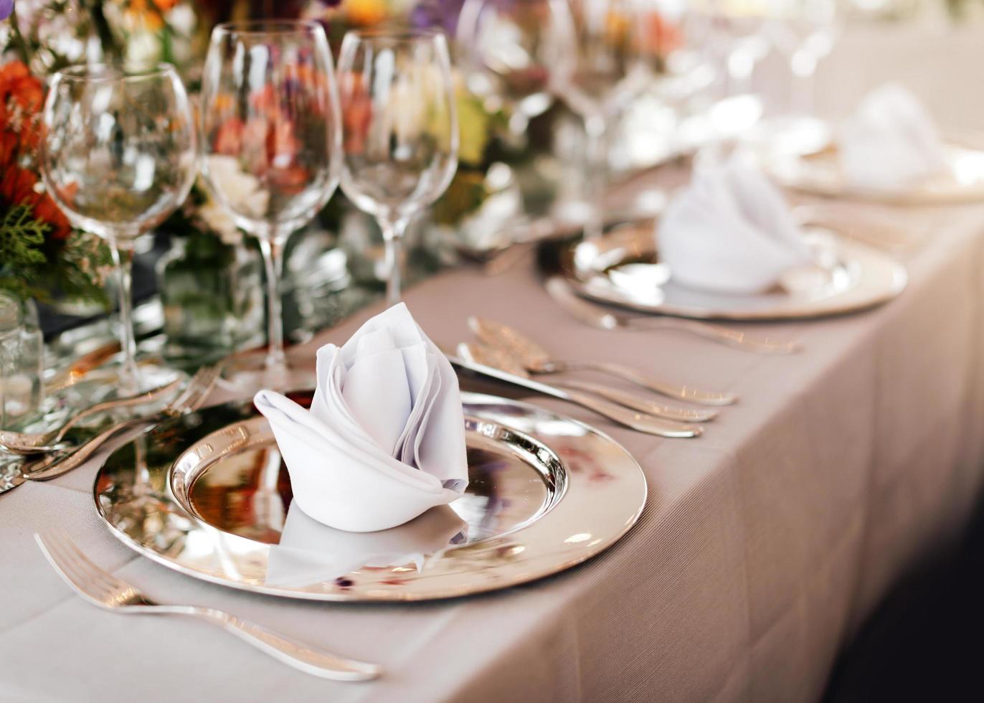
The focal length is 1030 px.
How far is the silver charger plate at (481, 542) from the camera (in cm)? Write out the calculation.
Edges: (96, 508), (648, 494)
Real span ≈ 34.7 cm
Span in pixels = √((648 − 96)² + (508 − 494)²) = 552 px
Depth = focal length × real span / span in pixels = 1030 × 34.7 / 552 = 64.7 cm
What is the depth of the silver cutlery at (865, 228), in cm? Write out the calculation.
Edges: (794, 208), (918, 243)
Real span ≈ 17.5 cm
Span in pixels = √((918 − 794)² + (243 − 208)²) = 129 px
Depth = focal length × real span / span in pixels = 1030 × 17.5 / 129 = 139.7 cm
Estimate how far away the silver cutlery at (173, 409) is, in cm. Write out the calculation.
Edges: (25, 480), (224, 366)
Real span ≈ 17.3 cm
Span in pixels = √((224 − 25)² + (480 − 366)²) = 229 px
Depth = focal length × real span / span in pixels = 1030 × 17.3 / 229 = 77.8 cm
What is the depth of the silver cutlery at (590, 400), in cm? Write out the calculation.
Edges: (450, 362), (701, 434)
Real span ≈ 21.3 cm
Span in pixels = √((701 − 450)² + (434 − 362)²) = 261 px
Depth = focal length × real span / span in pixels = 1030 × 21.3 / 261 = 84.1 cm
